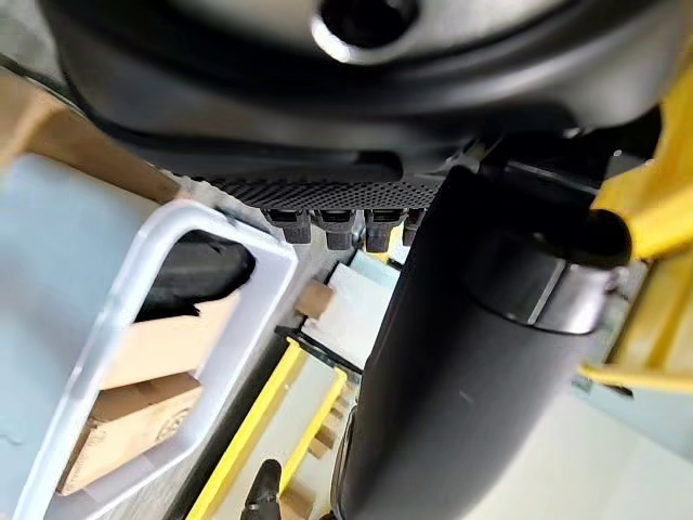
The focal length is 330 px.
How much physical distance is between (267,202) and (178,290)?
504 mm

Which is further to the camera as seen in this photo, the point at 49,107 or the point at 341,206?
the point at 49,107

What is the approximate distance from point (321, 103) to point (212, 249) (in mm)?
550

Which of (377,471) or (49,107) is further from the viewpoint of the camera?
(49,107)

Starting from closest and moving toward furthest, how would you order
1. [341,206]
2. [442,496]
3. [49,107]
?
[442,496]
[341,206]
[49,107]

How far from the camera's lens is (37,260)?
1.376 feet

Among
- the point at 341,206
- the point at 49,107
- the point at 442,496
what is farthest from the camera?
the point at 49,107

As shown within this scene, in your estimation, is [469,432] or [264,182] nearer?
[469,432]

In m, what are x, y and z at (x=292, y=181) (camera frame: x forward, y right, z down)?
(0.070, -0.015, -0.020)

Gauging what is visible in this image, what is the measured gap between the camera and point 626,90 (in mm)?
42

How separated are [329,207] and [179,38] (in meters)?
0.065

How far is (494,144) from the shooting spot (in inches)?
2.02

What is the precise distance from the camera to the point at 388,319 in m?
0.065

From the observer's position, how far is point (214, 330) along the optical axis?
0.680 m

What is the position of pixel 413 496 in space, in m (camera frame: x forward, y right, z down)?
(0.066, 0.010, 0.045)

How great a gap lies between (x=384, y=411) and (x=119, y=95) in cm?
6.8

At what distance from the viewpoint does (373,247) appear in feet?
0.586

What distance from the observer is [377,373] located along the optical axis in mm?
66

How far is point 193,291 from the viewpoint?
0.555 meters

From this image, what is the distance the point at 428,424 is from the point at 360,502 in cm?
3.3

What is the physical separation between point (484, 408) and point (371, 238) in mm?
121

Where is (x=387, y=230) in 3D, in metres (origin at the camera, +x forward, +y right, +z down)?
(0.151, 0.011, -0.020)

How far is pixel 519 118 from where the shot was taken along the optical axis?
46 millimetres
